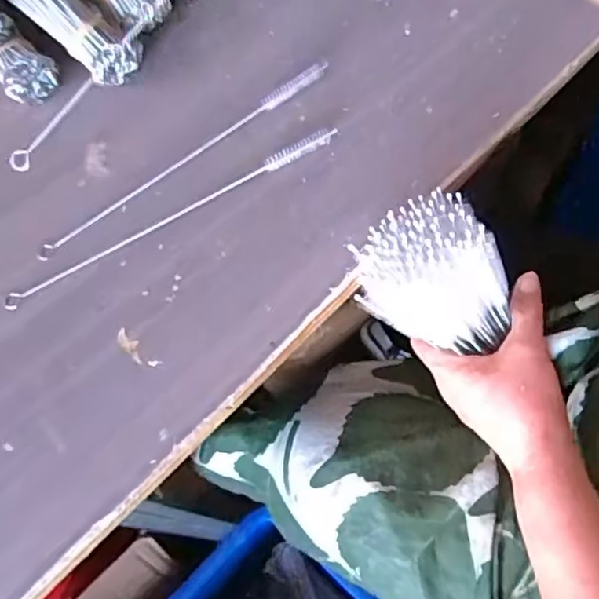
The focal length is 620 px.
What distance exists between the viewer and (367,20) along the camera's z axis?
0.482 meters

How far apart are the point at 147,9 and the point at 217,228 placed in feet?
0.561

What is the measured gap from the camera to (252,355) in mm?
382

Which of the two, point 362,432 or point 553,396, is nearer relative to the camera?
point 553,396

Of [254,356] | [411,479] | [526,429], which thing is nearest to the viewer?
[526,429]

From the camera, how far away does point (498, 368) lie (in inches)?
14.14

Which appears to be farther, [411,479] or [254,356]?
[411,479]

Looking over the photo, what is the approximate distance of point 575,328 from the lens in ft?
1.455

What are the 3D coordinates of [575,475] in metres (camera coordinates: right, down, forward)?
(0.152, 0.097, 0.322)

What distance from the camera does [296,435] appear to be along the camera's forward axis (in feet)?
1.527

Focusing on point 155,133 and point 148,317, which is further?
point 155,133

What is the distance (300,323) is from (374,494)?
5.18 inches

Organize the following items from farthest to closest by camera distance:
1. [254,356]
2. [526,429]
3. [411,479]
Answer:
[411,479], [254,356], [526,429]

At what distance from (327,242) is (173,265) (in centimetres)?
9.8

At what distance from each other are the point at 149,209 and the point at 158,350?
99 millimetres

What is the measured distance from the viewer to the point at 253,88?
46.6cm

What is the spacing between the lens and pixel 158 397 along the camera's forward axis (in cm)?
38.0

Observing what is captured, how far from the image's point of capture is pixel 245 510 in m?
0.701

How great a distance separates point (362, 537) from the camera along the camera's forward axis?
427 mm

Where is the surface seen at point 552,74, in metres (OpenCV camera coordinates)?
(0.193, -0.171, 0.444)

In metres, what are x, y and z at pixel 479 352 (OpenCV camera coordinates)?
(0.115, 0.033, 0.378)

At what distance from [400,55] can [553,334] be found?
242 mm

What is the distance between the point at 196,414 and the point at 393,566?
16.9 centimetres
